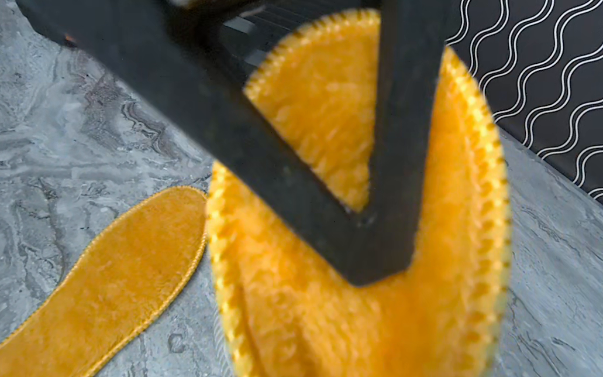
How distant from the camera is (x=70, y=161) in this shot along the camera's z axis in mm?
376

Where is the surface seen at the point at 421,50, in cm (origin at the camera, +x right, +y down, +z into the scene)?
(2.1, -2.3, 6.5)

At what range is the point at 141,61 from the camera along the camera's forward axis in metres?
0.061

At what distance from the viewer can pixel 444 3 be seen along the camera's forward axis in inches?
2.41

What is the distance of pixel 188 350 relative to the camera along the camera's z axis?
1.001 ft

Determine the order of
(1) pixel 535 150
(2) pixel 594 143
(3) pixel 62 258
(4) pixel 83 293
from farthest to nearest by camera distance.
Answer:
(1) pixel 535 150
(2) pixel 594 143
(3) pixel 62 258
(4) pixel 83 293

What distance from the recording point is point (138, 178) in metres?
0.378

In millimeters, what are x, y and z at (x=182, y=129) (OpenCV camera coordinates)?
(-19, -10, 68)

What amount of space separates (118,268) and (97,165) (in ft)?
0.346

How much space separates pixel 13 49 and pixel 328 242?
0.492 metres

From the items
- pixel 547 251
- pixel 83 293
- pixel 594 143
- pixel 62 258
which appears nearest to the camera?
pixel 83 293

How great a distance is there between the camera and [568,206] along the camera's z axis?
1.520 feet

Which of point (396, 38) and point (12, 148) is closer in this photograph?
point (396, 38)

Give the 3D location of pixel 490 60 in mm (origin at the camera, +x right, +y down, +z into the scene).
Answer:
(276, -175, 528)

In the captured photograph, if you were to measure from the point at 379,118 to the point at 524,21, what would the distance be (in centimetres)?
52.9

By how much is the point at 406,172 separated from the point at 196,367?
0.874ft

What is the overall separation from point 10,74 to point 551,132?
642mm

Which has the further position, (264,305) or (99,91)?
(99,91)

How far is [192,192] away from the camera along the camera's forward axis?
1.223 feet

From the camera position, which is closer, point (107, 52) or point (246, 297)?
point (107, 52)

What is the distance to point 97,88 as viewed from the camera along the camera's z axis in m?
0.431

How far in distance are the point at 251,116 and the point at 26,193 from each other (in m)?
0.353

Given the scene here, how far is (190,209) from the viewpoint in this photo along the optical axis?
0.362m
